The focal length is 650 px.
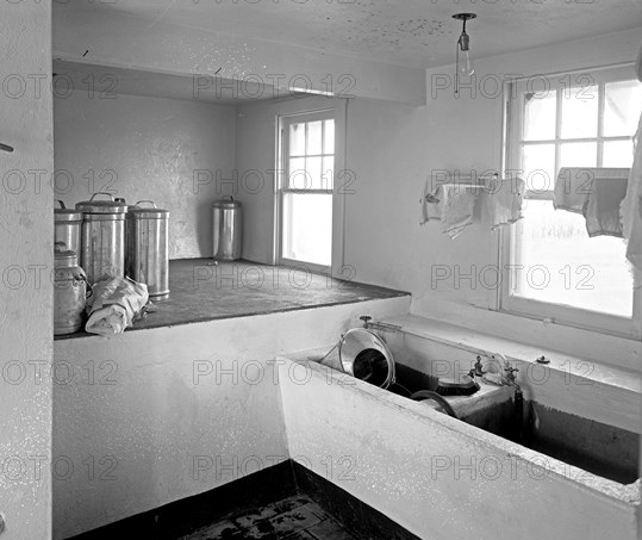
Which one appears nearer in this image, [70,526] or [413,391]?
[70,526]

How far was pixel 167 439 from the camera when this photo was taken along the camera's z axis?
304 cm

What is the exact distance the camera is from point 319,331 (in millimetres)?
3589

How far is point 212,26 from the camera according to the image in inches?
114

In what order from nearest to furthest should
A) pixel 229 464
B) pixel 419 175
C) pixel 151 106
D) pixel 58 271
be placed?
pixel 58 271, pixel 229 464, pixel 419 175, pixel 151 106

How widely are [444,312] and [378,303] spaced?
0.41m

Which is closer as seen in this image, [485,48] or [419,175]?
[485,48]

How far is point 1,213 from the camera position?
7.07ft

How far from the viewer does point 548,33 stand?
10.00 feet

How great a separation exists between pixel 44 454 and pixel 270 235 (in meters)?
3.23

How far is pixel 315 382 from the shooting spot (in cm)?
318

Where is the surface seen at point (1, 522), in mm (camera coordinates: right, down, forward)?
(-1104, 874, 2225)

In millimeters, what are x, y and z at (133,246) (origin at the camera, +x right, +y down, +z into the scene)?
(-1043, -133, 3617)

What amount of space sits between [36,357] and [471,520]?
1.70m

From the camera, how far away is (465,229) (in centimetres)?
377

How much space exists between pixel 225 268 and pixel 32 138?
9.67ft

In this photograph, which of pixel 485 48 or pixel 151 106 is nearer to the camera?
pixel 485 48

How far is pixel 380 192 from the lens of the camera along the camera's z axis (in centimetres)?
432

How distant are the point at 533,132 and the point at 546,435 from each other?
153 cm

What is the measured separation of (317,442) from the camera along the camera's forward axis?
3251 millimetres

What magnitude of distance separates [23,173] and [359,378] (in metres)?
1.89

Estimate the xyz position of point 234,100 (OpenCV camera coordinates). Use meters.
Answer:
(-0.73, -1.41, 5.45)

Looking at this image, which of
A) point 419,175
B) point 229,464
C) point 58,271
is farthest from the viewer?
point 419,175
